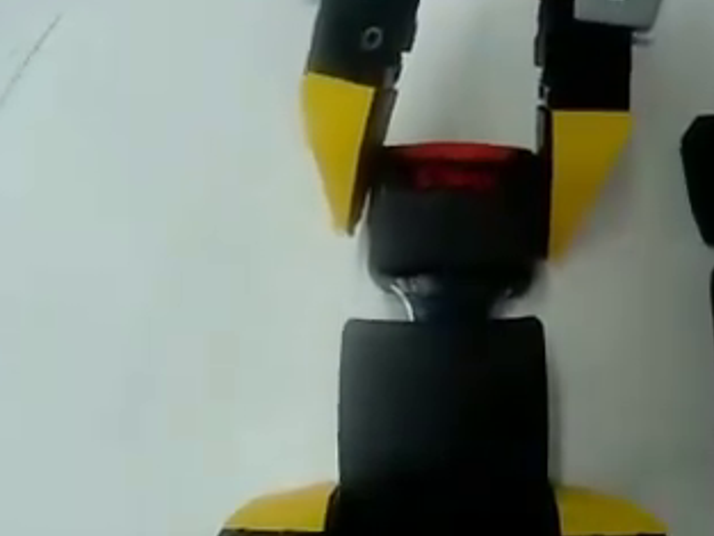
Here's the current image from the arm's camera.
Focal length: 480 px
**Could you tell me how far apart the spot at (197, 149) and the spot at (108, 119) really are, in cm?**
7.0 centimeters.

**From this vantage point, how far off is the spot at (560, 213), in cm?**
12.5 centimeters.

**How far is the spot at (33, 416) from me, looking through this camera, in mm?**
154 millimeters.

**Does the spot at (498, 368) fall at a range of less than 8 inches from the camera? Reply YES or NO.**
YES.

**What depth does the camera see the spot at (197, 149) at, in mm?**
192 millimeters.

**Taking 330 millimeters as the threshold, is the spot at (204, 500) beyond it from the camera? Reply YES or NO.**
NO.

